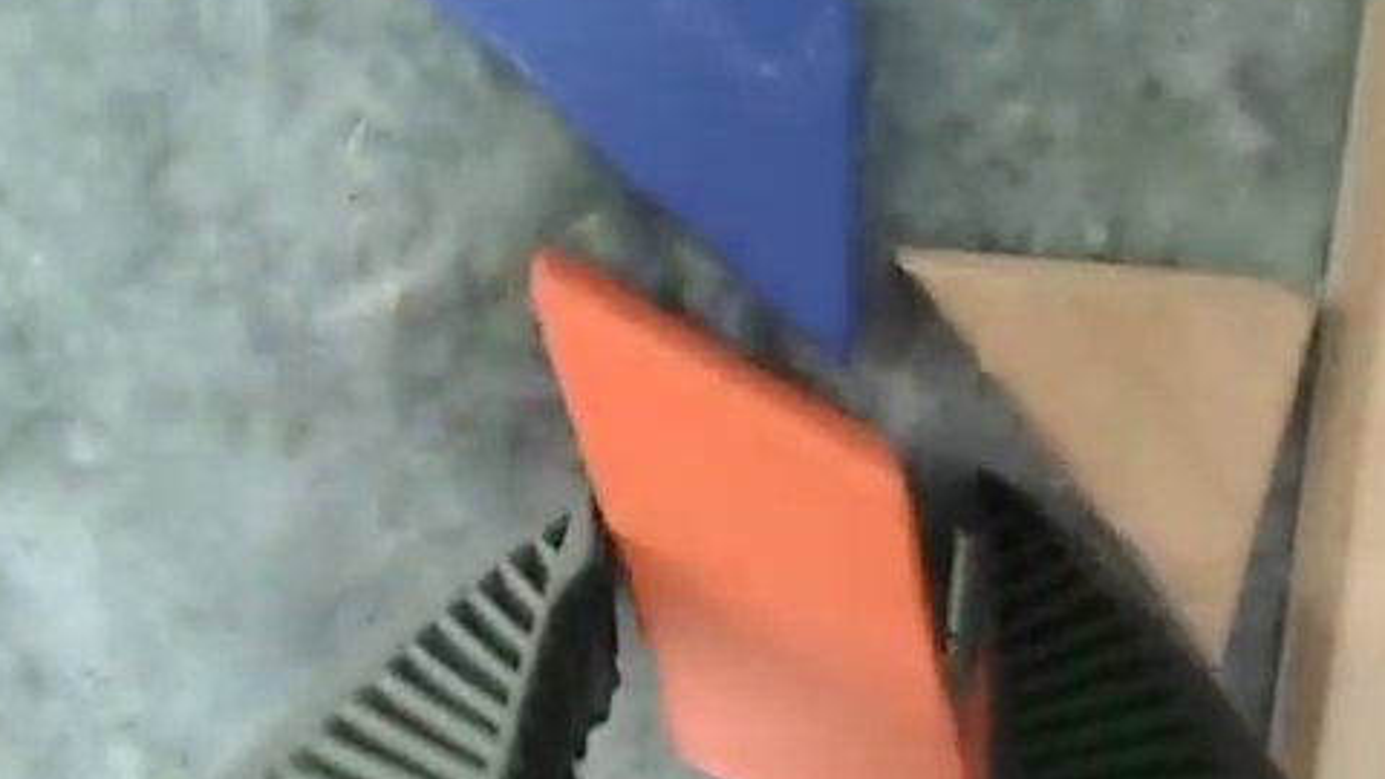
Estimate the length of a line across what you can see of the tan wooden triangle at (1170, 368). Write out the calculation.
Real size ≈ 2.3 cm
Edges: (1058, 456), (1279, 284)
Apparent size = √((1279 - 1058)² + (456 - 284)²) = 280 px
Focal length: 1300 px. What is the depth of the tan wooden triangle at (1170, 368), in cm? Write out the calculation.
Depth = focal length · real size / apparent size = 1300 · 2.3 / 280 = 10.7 cm
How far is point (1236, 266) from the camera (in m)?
0.113
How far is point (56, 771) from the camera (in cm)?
12.0
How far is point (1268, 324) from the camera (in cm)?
11.0
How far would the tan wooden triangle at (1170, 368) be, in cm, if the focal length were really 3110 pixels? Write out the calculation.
Depth = focal length · real size / apparent size = 3110 · 2.3 / 280 = 25.5 cm
